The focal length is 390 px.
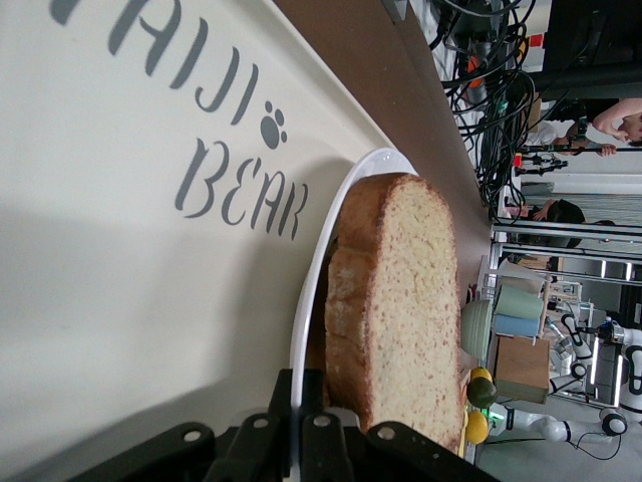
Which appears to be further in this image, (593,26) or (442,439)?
(593,26)

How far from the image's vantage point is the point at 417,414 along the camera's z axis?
16.9 cm

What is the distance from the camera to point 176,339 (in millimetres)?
131

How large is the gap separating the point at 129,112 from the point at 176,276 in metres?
0.052

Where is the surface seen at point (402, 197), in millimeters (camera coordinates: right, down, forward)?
(33, -20, 164)

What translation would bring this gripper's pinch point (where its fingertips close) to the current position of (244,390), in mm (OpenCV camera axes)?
(-24, 0, 2)

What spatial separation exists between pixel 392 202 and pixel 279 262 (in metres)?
0.060

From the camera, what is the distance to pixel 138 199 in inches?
4.49

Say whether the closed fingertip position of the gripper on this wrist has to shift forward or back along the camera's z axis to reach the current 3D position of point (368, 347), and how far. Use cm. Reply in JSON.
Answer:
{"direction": "back", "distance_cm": 2.7}

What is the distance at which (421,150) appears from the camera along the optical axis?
0.398 metres

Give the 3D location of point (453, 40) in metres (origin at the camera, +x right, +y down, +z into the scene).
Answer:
(0.156, -0.247, 0.465)

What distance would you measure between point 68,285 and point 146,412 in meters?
0.050

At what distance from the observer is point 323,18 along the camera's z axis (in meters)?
0.201

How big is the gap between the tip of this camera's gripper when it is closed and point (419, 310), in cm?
6.4

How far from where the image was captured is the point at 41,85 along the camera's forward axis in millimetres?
89

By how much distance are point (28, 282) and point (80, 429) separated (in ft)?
0.143

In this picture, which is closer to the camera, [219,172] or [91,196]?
[91,196]

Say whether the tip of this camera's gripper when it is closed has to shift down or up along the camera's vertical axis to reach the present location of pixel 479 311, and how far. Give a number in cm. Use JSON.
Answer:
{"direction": "down", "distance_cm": 6.2}

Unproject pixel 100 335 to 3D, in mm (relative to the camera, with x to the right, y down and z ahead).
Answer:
(-62, 25, 107)

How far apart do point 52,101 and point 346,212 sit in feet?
0.330

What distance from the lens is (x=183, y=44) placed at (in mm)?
122

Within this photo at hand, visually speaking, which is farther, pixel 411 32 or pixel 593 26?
pixel 593 26

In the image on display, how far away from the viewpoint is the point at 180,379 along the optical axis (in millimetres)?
134

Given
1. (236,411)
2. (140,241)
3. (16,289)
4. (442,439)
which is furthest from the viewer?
(442,439)

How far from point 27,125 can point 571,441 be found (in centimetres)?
284.5

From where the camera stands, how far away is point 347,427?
12.3 cm

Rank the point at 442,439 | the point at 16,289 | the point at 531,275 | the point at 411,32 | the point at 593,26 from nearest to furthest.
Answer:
1. the point at 16,289
2. the point at 442,439
3. the point at 411,32
4. the point at 593,26
5. the point at 531,275
